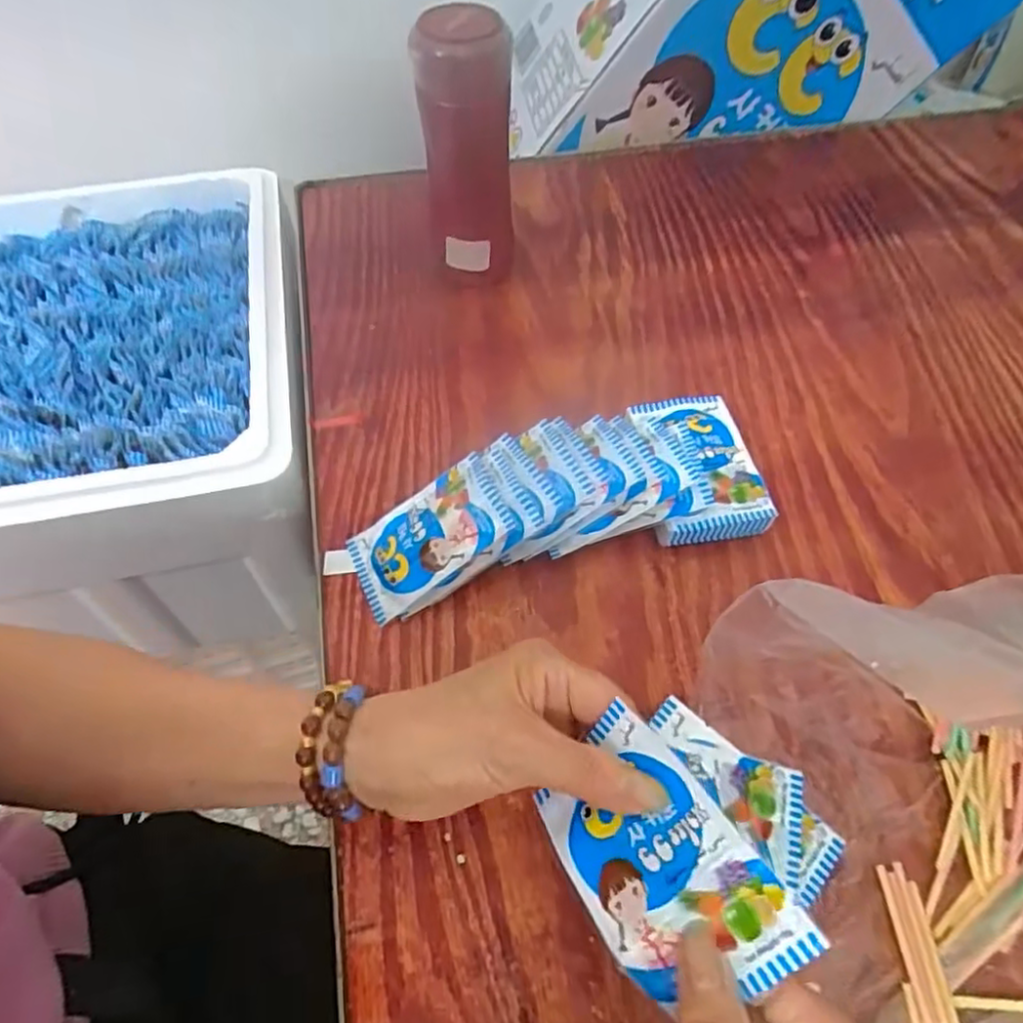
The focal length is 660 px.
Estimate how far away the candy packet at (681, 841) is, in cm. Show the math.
Edge pixels: (609, 704), (767, 995)
True span: about 12.3 cm
Span in pixels = sqrt((767 - 609)^2 + (995 - 704)^2) = 331 px
Depth = focal length * true span / span in pixels = 660 * 12.3 / 331 = 24.5 cm
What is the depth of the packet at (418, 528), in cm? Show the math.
Edge pixels: (361, 588), (499, 494)
True span: about 10.2 cm
Span in pixels = sqrt((499 - 361)^2 + (588 - 494)^2) = 167 px
Depth = focal length * true span / span in pixels = 660 * 10.2 / 167 = 40.3 cm
